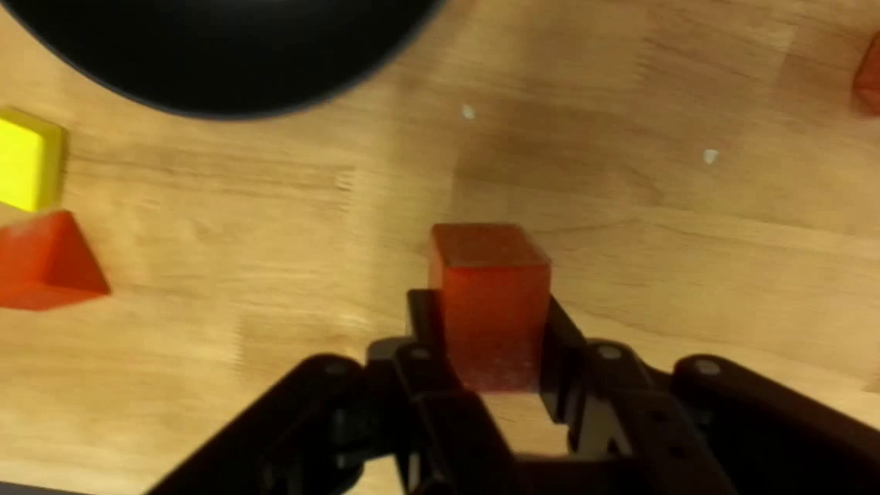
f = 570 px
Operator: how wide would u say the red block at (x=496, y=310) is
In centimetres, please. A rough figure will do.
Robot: 3 centimetres
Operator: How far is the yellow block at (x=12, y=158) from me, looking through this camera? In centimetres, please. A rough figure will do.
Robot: 25 centimetres
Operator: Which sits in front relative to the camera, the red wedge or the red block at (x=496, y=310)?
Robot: the red block
